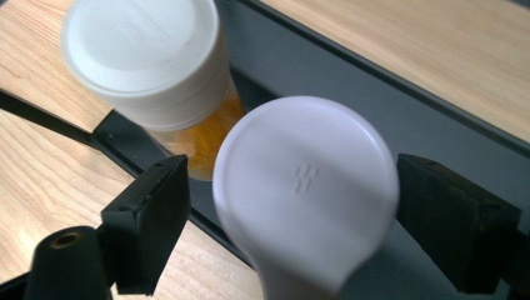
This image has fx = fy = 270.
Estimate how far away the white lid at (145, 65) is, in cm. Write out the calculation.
True size ≈ 5.5 cm
Edges: (69, 65), (226, 65)
Size in the image = 226 - 69 = 157 px
Depth = focal length * true size / size in the image = 270 * 5.5 / 157 = 9.5 cm
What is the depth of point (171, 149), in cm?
15.0
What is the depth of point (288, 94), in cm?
24.0
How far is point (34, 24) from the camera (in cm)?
28.9
